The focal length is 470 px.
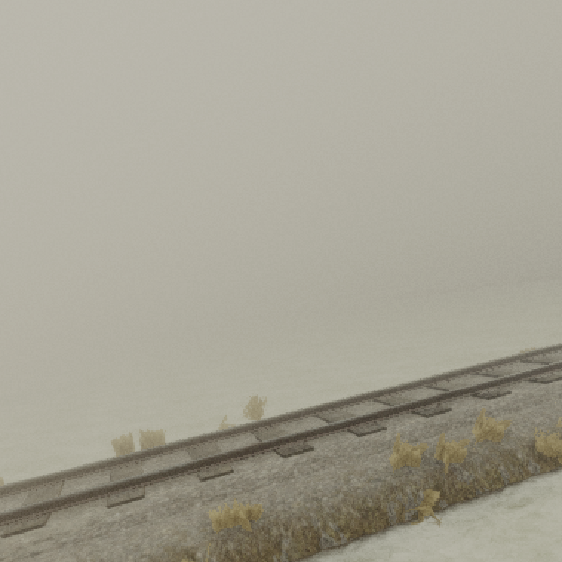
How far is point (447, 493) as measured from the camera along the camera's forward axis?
648cm

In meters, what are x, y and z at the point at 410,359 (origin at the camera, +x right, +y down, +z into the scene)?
(6.26, 4.02, 22.60)

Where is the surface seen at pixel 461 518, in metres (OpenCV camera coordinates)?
(2.58, 3.42, 6.31)

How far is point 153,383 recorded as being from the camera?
28521 mm

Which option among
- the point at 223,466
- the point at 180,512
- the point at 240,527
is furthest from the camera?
the point at 223,466

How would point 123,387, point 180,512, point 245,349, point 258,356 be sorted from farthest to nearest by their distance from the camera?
point 245,349
point 258,356
point 123,387
point 180,512

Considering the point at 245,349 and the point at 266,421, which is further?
the point at 245,349

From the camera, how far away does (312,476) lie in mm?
6931

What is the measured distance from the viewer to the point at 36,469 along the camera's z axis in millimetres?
14458

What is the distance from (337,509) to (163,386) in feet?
73.3

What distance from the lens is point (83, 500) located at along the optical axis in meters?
6.98

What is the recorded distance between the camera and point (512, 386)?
9.59 m

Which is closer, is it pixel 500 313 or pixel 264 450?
pixel 264 450

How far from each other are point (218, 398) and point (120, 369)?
22.2 meters

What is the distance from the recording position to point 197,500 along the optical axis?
21.8 ft

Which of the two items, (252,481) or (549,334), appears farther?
(549,334)

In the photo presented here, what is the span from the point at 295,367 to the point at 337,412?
55.6 feet

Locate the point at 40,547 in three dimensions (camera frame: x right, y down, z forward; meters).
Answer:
(-3.24, 3.63, 5.95)

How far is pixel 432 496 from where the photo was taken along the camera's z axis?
6.23 meters

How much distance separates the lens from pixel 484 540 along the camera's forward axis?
6131mm
